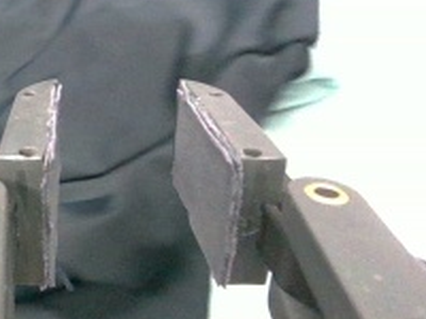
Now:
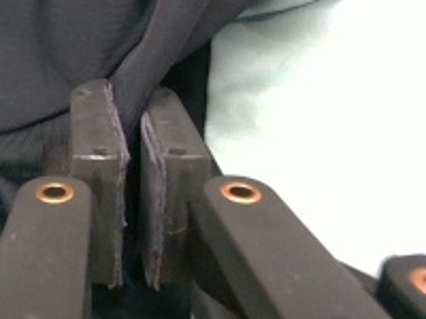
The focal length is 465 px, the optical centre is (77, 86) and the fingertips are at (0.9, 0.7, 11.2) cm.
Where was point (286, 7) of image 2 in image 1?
[285, 107]
